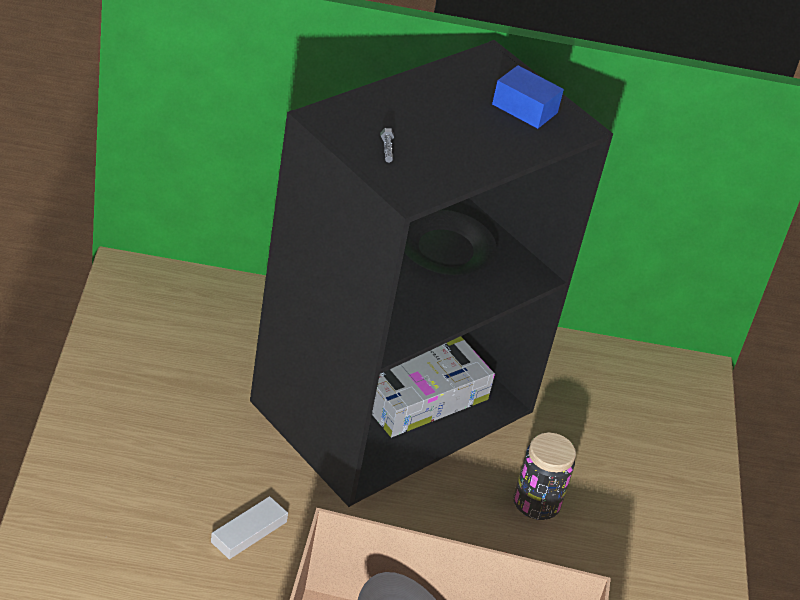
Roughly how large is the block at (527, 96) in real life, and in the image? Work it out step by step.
Real size ≈ 9.5 cm
Edges: (497, 81), (557, 112)
Size in the image = √((557 - 497)² + (112 - 81)²) = 68 px
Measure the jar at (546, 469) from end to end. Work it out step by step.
Real size ≈ 13.1 cm
Edges: (533, 517), (557, 434)
Size in the image = √((557 - 533)² + (517 - 434)²) = 86 px
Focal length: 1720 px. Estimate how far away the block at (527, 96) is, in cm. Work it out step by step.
Depth = focal length × real size / size in the image = 1720 × 9.5 / 68 = 240.3 cm
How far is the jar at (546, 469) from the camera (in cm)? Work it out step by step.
Depth = focal length × real size / size in the image = 1720 × 13.1 / 86 = 262.0 cm
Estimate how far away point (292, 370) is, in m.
2.512
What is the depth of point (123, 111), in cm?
267.2
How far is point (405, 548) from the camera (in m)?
2.303
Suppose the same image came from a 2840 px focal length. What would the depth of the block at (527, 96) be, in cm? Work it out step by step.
Depth = focal length × real size / size in the image = 2840 × 9.5 / 68 = 396.8 cm
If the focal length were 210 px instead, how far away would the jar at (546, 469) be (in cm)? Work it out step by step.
Depth = focal length × real size / size in the image = 210 × 13.1 / 86 = 32.0 cm
